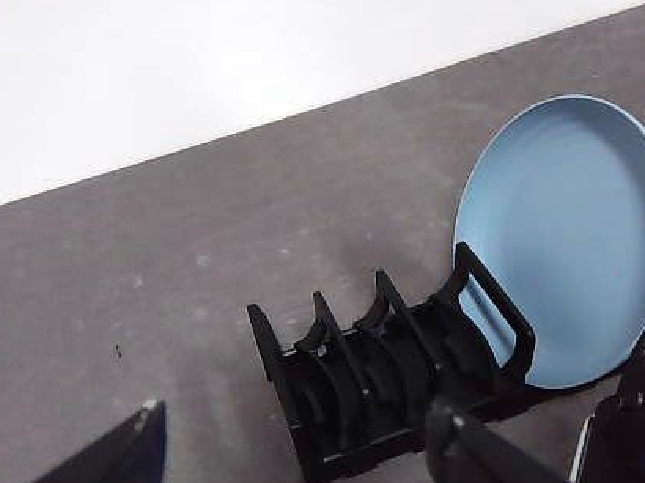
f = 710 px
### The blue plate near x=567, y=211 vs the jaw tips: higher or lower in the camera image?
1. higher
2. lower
1. higher

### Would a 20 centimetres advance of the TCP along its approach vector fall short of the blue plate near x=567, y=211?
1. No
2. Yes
2. Yes

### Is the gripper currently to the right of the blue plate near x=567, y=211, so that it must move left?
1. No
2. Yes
1. No

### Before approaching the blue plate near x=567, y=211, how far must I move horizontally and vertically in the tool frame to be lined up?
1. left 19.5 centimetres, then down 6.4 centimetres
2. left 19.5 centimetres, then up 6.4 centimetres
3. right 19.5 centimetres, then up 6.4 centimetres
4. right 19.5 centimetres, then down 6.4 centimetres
4. right 19.5 centimetres, then down 6.4 centimetres

